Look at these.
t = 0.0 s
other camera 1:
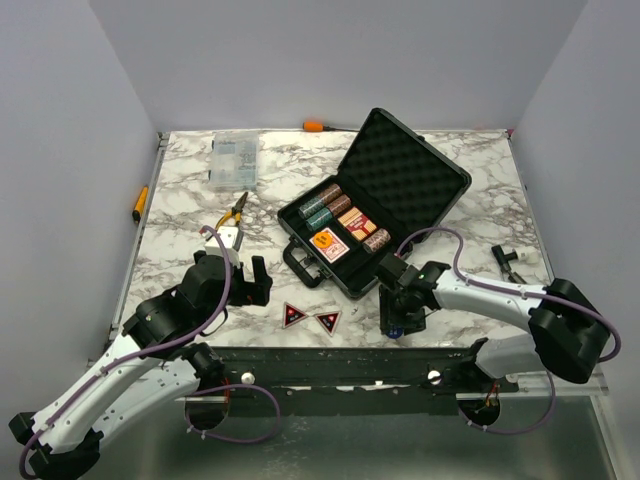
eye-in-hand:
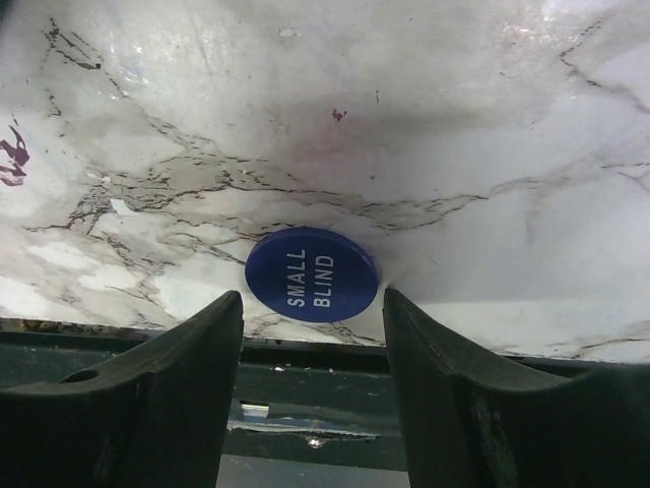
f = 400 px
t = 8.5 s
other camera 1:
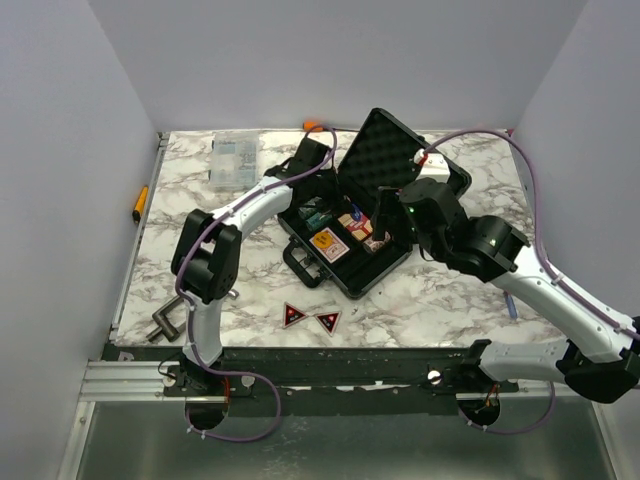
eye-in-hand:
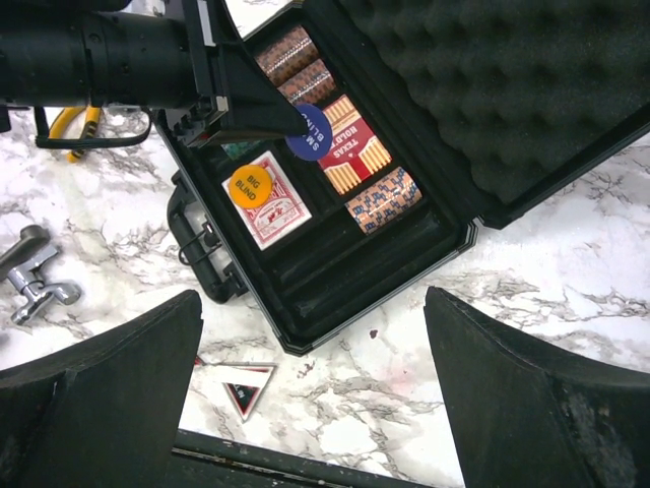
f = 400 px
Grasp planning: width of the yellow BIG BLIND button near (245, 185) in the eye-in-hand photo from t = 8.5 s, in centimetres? Best guess: 4.9 centimetres.
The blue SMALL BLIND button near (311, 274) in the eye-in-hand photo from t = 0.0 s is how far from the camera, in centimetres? Depth: 14.0 centimetres.
